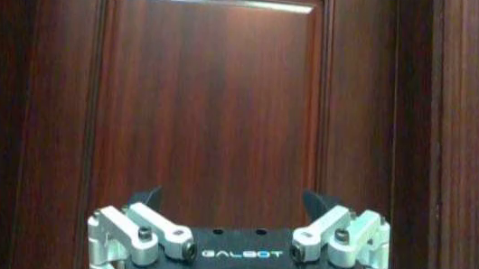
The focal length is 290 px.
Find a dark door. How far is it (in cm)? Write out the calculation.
Pixel: (214, 105)
Opposite edges: (30, 89), (393, 100)
Apparent span = √((393 − 30)² + (100 − 89)²) = 363 px
True span ≈ 67.6 cm
Depth = focal length × true span / apparent span = 290 × 67.6 / 363 = 54.0 cm
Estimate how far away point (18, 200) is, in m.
0.53
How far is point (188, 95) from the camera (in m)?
0.55
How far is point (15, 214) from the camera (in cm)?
52.8
